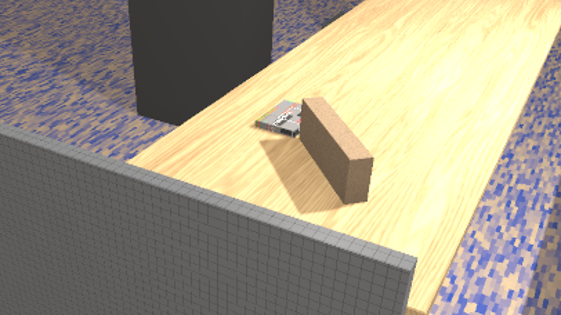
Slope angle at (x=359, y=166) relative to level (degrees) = 89
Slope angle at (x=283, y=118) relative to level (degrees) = 0
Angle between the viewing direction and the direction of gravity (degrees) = 61
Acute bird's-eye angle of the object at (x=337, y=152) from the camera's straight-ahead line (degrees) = 18
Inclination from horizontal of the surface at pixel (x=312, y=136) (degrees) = 90
